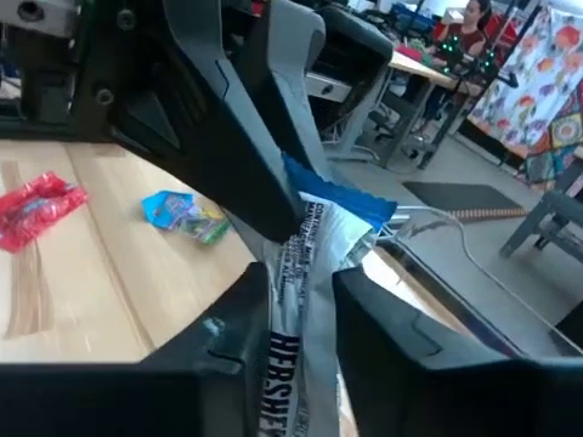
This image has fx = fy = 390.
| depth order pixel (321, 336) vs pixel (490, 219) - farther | Pixel (490, 219) |
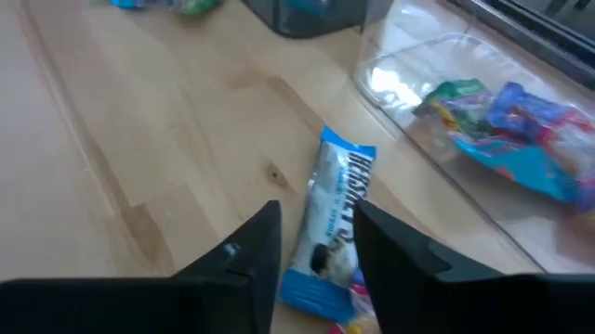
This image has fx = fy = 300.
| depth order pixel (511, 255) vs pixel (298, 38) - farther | Pixel (298, 38) |
